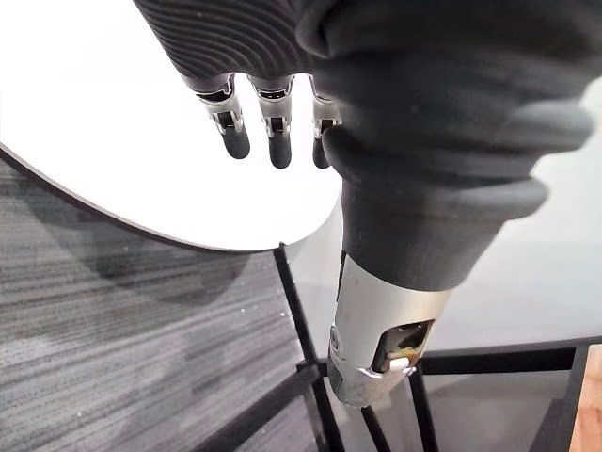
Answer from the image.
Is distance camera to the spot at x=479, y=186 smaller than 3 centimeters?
Nope.
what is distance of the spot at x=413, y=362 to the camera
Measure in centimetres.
It's roughly 10.8 centimeters from the lens.
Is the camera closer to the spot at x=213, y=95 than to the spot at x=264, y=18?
Nope.
